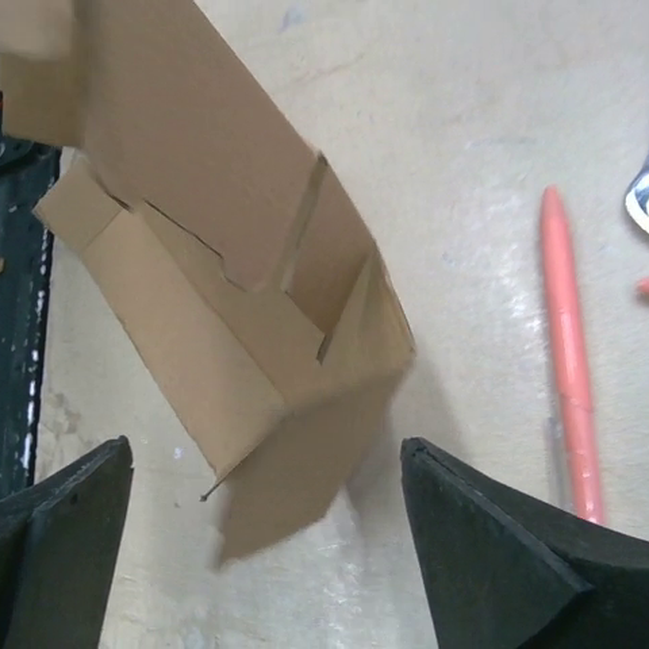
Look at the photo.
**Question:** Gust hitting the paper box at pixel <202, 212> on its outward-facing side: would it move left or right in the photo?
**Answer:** right

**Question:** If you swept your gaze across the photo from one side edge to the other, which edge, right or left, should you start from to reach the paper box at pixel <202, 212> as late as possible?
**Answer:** right

